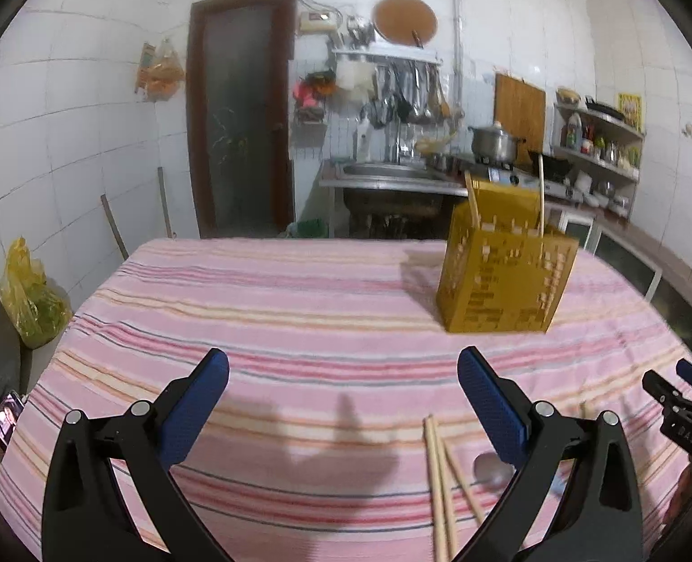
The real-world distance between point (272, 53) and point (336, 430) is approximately 1.673 m.
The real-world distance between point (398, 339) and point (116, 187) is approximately 1.511 m.
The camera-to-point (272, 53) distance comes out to 1.097 m.
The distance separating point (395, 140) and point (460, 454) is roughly 1.470 m.
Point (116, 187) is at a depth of 0.997 m.
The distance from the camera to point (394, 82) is 1.176 m.
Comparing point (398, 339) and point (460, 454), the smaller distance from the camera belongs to point (460, 454).
